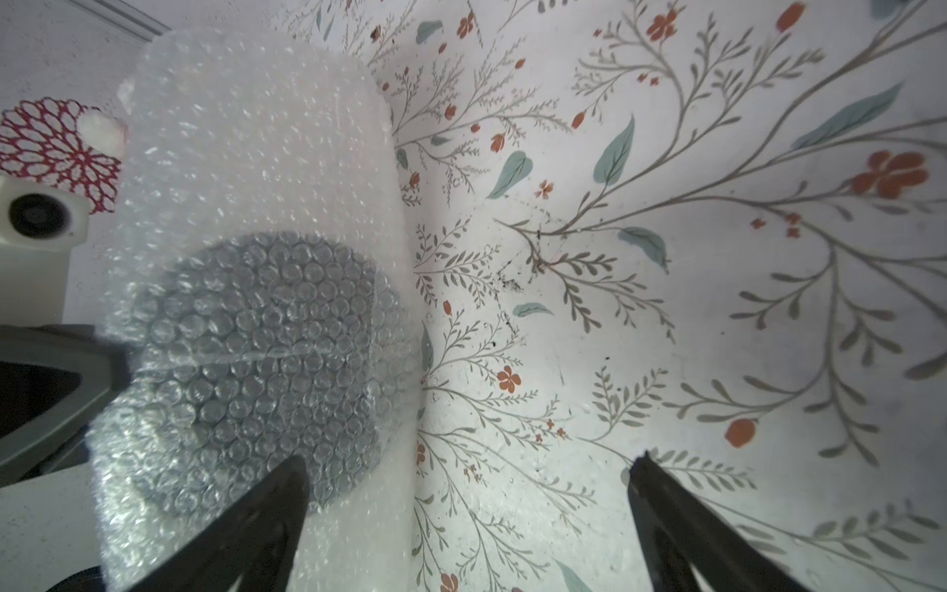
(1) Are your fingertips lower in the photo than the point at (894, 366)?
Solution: Yes.
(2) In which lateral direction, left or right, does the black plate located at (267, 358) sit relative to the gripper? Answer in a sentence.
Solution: With the gripper as reference, the black plate located at (267, 358) sits to the left.
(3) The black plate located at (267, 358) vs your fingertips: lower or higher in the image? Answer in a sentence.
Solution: The black plate located at (267, 358) is higher in the image.
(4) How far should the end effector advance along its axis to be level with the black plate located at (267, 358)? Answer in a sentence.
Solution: To be level with the black plate located at (267, 358), the gripper must still advance 0.065 m.
